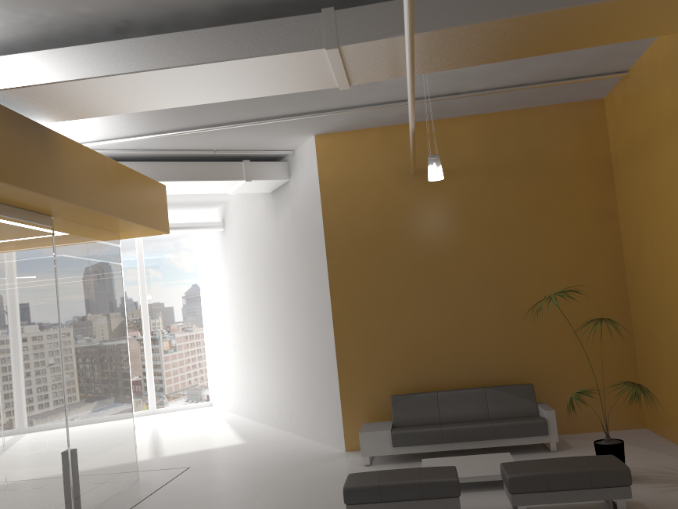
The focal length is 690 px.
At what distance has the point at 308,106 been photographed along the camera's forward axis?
8.66 metres

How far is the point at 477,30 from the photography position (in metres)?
5.58

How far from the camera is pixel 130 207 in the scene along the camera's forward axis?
856 cm

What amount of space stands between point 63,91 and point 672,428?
752 centimetres

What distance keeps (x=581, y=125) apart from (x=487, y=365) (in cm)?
353

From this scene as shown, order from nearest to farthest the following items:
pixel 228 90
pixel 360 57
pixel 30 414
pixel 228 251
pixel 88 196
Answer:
1. pixel 360 57
2. pixel 228 90
3. pixel 30 414
4. pixel 88 196
5. pixel 228 251

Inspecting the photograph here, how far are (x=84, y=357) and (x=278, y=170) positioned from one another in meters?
4.37

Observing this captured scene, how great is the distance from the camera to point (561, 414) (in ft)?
30.6

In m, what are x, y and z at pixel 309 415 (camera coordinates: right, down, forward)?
(-0.47, 2.53, 10.83)

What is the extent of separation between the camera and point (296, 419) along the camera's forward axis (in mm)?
11370

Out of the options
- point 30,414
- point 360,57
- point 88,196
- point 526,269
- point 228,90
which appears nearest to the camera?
point 360,57

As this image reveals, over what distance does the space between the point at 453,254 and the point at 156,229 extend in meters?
4.08

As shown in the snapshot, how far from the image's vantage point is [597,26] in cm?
582

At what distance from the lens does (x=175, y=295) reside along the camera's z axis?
55.5 feet

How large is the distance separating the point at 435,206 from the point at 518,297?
170 centimetres

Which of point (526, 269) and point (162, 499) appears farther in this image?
point (526, 269)

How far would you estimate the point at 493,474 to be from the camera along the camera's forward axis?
6925 millimetres

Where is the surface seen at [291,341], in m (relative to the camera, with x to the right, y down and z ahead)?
(-0.79, 1.43, 11.40)

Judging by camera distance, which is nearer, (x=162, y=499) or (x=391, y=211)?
(x=162, y=499)

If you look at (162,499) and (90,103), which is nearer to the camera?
(90,103)

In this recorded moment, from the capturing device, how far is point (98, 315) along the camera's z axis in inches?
333

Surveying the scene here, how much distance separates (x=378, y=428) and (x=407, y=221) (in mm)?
2895

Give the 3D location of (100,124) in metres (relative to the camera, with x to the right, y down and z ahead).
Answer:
(-2.91, -1.59, 8.51)
